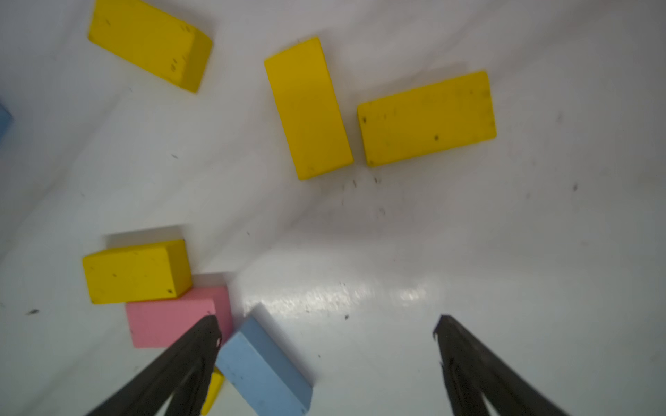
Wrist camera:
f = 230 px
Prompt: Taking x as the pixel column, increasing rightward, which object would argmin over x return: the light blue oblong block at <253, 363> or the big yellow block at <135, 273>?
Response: the big yellow block

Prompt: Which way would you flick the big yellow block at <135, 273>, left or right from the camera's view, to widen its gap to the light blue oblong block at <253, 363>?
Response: left

